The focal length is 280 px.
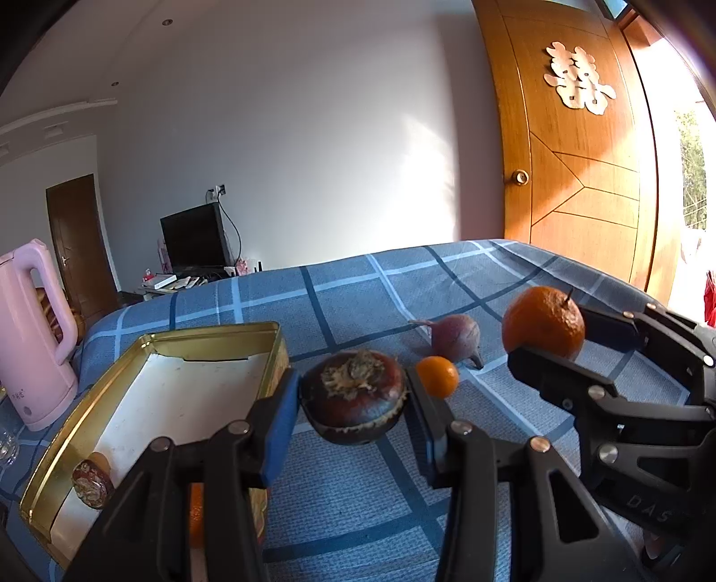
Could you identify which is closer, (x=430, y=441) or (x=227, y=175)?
(x=430, y=441)

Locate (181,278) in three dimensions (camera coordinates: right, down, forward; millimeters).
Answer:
(-1354, -221, 1894)

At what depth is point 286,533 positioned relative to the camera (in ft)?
0.397

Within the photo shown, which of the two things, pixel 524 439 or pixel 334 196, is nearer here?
pixel 524 439

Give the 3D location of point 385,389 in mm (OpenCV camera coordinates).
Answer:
(13, 30, 94)

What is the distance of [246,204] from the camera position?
1562mm

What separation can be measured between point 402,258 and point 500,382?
9.90 inches

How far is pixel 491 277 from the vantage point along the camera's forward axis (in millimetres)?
387

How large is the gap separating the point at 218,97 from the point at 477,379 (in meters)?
2.081

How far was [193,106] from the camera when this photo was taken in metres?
1.382

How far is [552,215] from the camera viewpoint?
2.681 ft

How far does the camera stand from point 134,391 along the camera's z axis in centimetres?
22.7

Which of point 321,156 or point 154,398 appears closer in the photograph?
point 154,398

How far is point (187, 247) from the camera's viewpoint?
1.743m

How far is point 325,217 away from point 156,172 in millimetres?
1855

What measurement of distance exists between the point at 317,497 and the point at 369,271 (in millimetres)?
310

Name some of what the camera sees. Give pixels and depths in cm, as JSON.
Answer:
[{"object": "cloth", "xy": [358, 287], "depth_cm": 38.0}]

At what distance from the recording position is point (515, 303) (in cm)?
11.6
